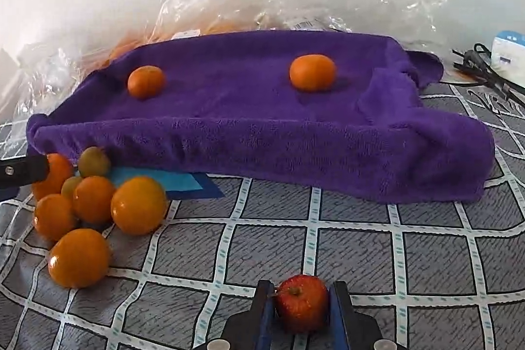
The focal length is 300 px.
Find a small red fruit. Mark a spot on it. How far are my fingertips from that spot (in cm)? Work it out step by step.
Where the fingertips would meet: pixel (304, 297), depth ~ 12.9 cm
Small red fruit: pixel (302, 304), depth ~ 10.9 cm
Forward = object depth - fingertip depth = 10.9 - 12.9 = -2.0 cm
Right of the fingertips ~ -0.1 cm
Down from the fingertips ~ -0.3 cm
Straight-line distance = sqrt(forward**2 + right**2 + down**2) = sqrt((-2.0)**2 + (-0.1)**2 + (-0.3)**2) = 2.0 cm
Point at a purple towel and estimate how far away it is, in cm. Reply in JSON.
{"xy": [277, 136], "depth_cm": 15.9}
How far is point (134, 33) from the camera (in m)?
0.367
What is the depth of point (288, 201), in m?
0.168
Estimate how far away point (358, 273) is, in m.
0.135
